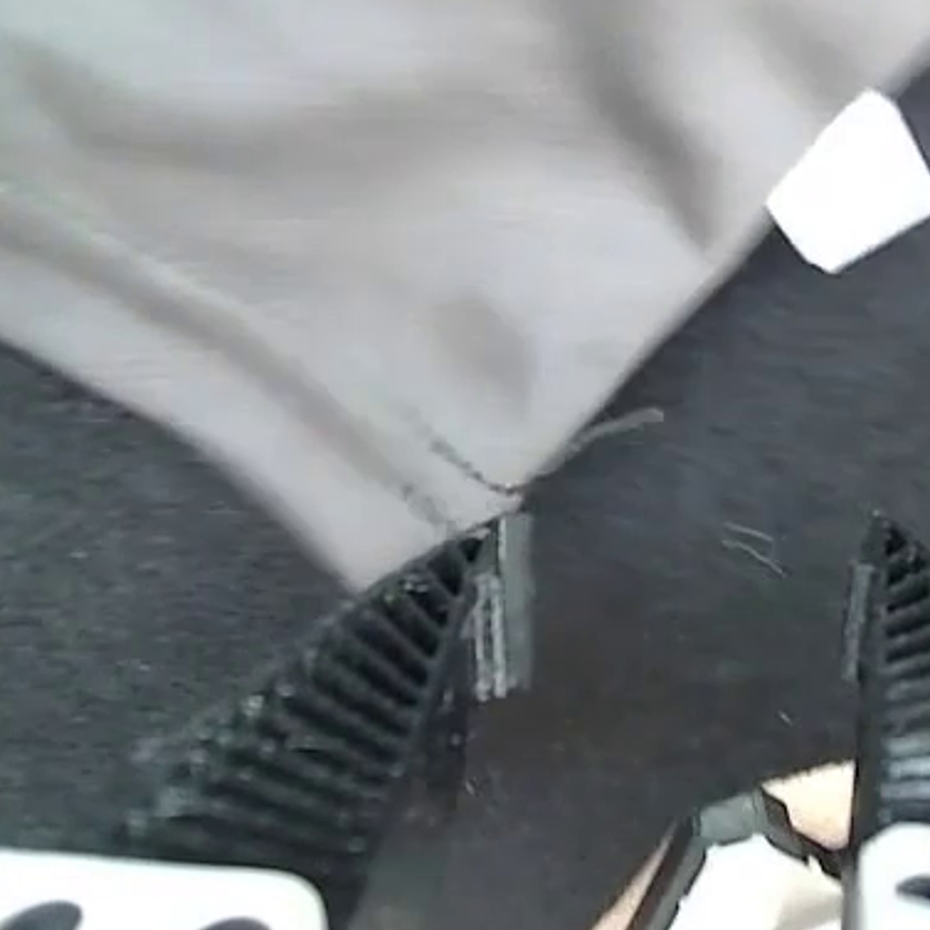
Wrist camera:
Toward the grey shirt located at (351, 87): must the white tag shift left or right in the frame?
[a] right
[b] left
-> [b] left
With the gripper fingers opening to 4 cm, is the white tag narrow enough to fit between them?
[a] No
[b] Yes
-> [b] Yes
